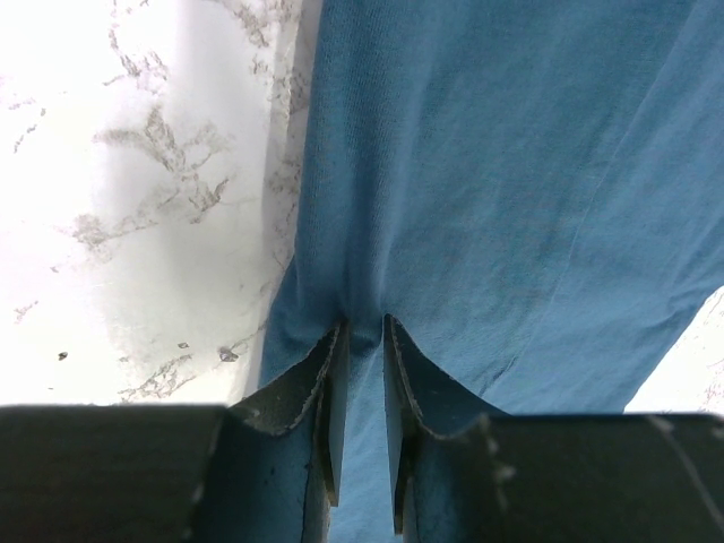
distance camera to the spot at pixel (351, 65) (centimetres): 11.0
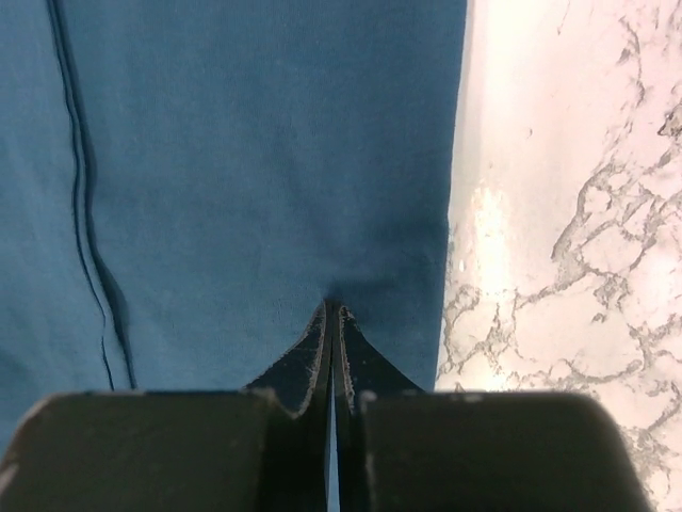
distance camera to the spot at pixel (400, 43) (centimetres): 12.6
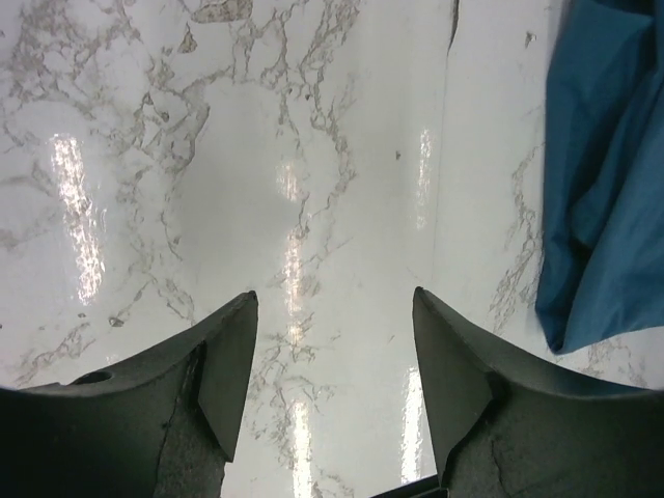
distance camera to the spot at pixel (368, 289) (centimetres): 23.6
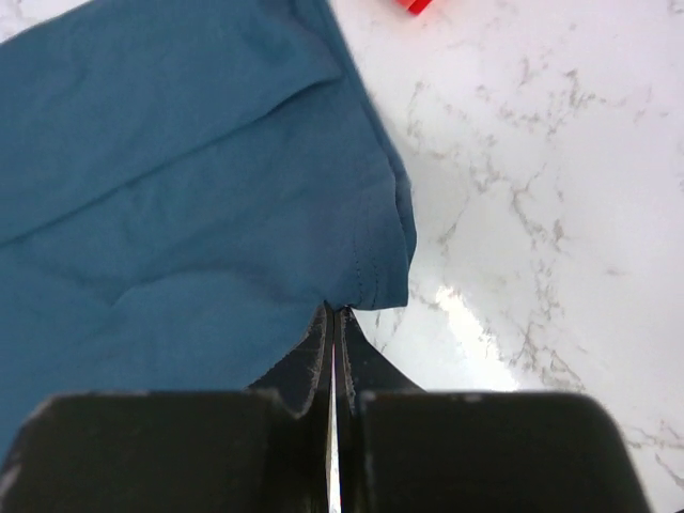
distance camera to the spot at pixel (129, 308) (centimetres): 28.5
